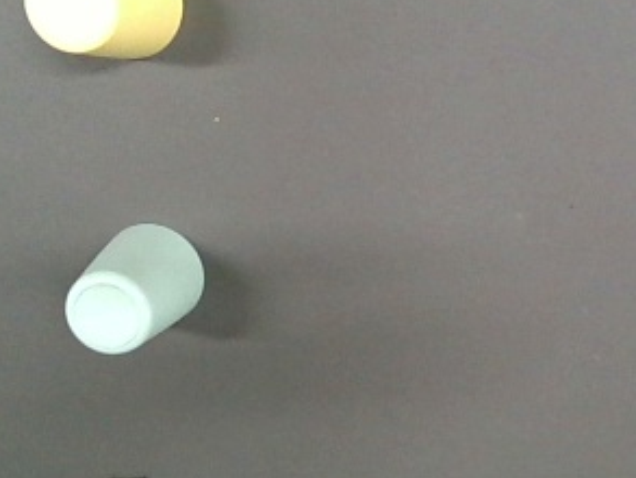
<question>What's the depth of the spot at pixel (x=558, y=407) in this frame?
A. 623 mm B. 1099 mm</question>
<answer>A</answer>
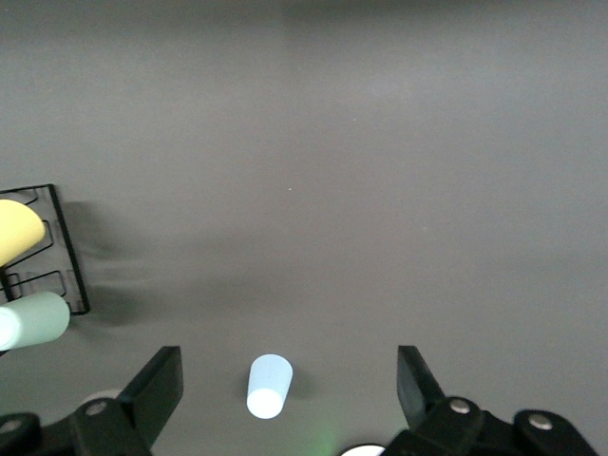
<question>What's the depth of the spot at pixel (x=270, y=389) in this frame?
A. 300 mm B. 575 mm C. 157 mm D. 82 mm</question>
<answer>B</answer>
